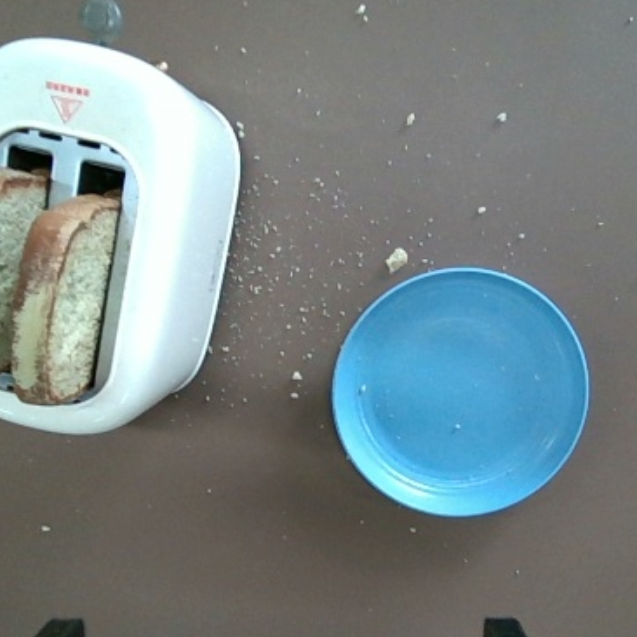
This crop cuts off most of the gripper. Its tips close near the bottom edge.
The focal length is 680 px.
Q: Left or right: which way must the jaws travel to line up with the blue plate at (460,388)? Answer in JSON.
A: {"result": "right"}
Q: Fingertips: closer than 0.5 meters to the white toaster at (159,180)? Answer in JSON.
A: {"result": true}
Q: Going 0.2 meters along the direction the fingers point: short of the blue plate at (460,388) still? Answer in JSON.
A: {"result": true}
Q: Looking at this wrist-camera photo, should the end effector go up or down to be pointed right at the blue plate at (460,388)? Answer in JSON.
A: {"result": "up"}
